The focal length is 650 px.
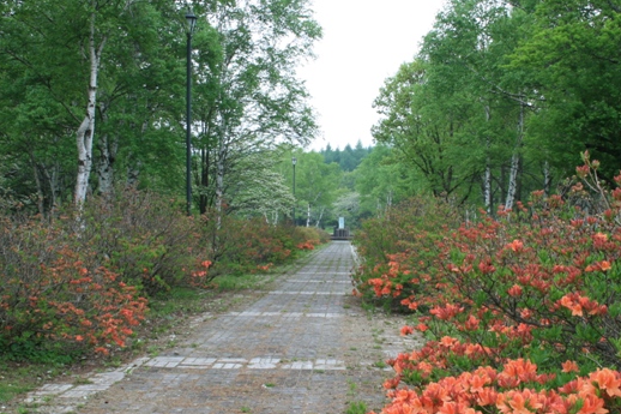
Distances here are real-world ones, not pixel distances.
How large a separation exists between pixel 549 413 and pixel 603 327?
3.64 ft

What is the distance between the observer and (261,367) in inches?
278

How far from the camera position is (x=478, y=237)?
5.14 meters

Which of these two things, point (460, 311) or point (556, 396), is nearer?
point (556, 396)

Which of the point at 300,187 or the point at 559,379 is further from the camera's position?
the point at 300,187

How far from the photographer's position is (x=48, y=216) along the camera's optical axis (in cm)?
960

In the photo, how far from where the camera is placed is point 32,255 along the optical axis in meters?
7.00

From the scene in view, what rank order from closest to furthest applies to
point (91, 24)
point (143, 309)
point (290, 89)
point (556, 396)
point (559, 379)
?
point (556, 396) < point (559, 379) < point (143, 309) < point (91, 24) < point (290, 89)

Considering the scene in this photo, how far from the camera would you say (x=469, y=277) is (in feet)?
11.1

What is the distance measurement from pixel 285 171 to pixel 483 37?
30.8 m

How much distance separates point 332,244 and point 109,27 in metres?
46.4

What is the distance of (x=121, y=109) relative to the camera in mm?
19330

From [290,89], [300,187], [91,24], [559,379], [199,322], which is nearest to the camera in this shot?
[559,379]

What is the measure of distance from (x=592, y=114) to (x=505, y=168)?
43.7 feet

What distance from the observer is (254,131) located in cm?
2505

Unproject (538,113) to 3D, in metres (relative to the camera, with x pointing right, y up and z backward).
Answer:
(7.28, 2.97, -20.48)

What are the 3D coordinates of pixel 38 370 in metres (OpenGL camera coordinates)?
(-2.78, -1.68, -6.75)

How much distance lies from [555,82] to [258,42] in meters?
11.0

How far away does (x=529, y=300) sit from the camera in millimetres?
3111

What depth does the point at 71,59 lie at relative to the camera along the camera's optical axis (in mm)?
15500

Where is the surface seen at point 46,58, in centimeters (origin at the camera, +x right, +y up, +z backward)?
(-613, 344, -1569)

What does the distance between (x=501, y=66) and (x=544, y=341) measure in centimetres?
1671

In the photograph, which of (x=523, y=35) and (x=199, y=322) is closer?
(x=199, y=322)
